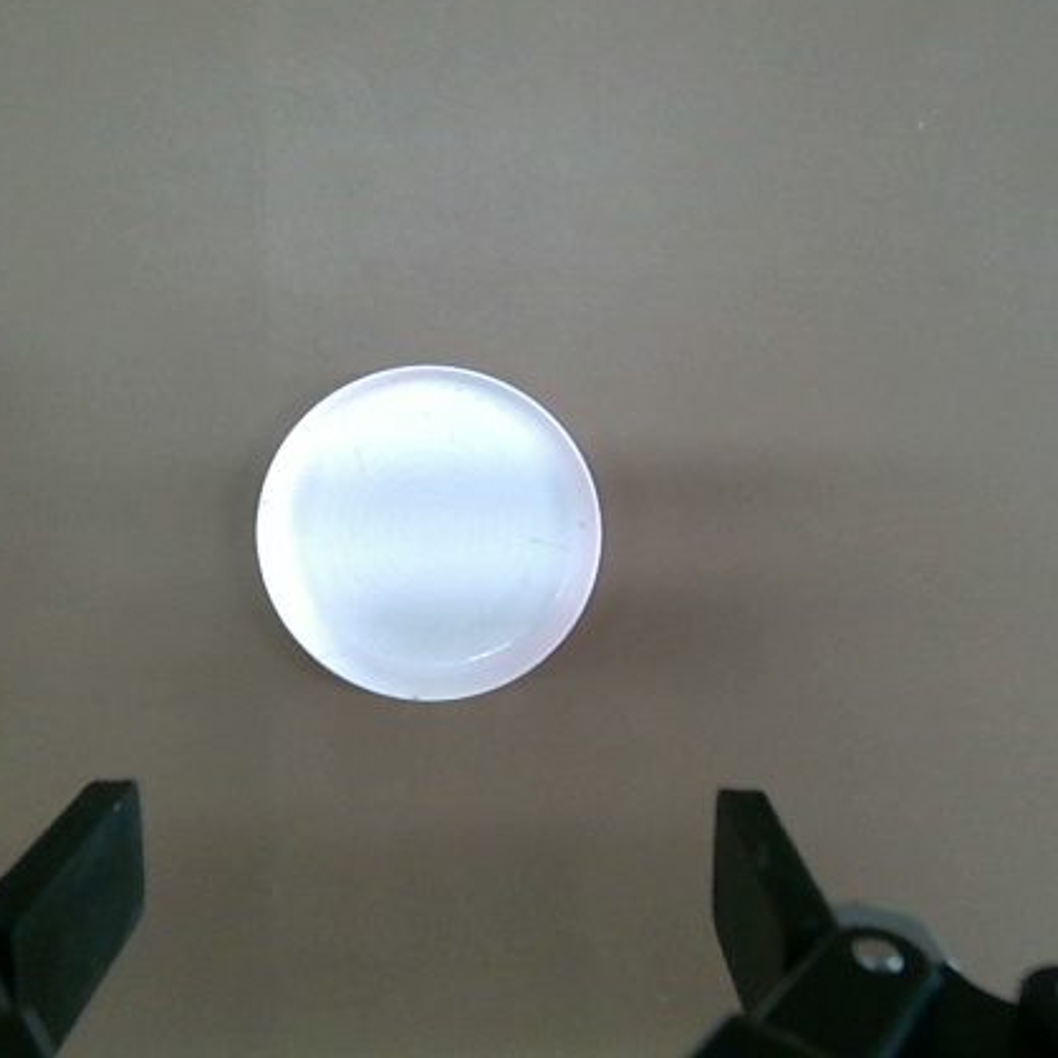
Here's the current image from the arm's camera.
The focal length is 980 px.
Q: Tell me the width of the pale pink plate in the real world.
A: 18.8 cm
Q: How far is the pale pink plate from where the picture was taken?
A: 54.3 cm
